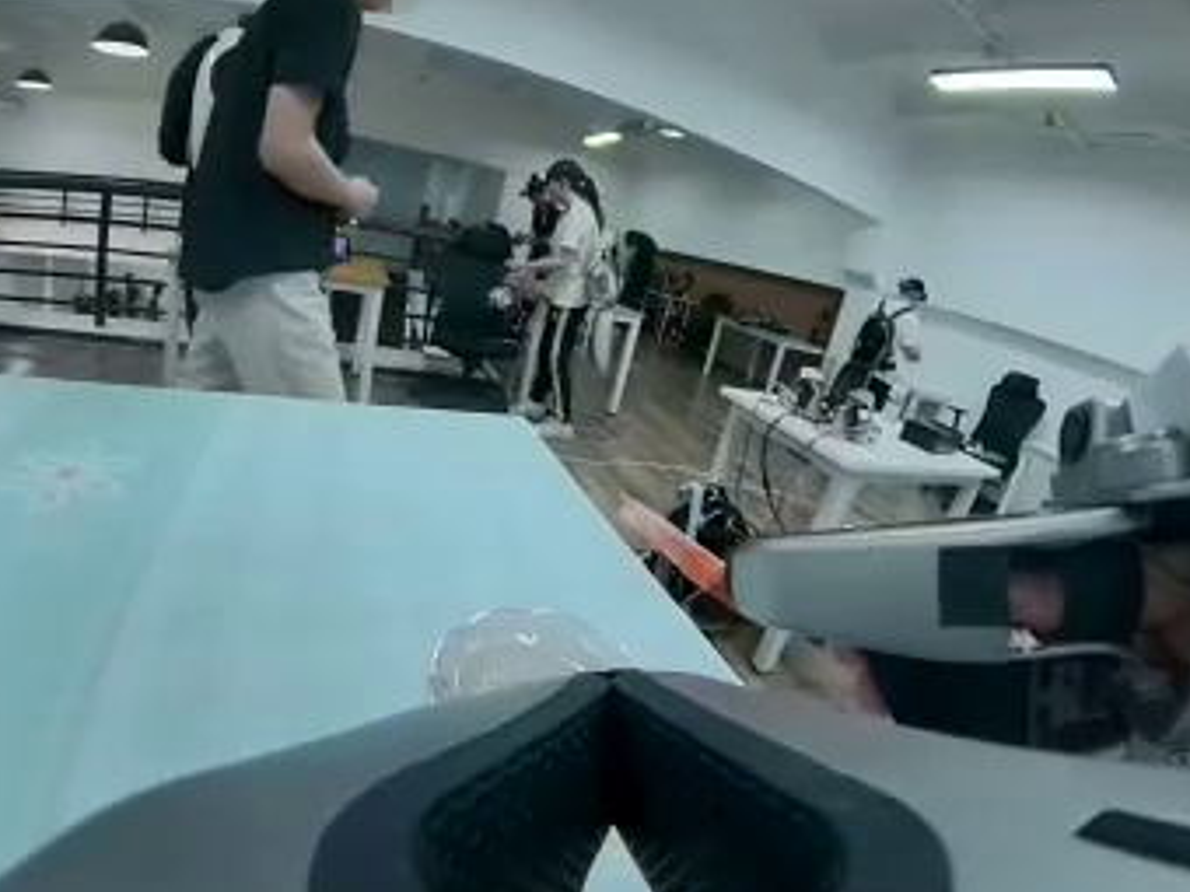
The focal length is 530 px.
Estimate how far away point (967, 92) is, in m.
3.135
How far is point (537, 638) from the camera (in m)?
0.404
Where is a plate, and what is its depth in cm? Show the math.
Position in the image: (519, 652)
Edge pixels: (433, 662), (602, 633)
Size in pixels = √((602 - 433)² + (662 - 633)²) = 171 px
Physical size ≈ 13.5 cm
Depth = focal length · physical size / size in pixels = 530 · 13.5 / 171 = 41.8 cm
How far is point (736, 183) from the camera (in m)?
5.056
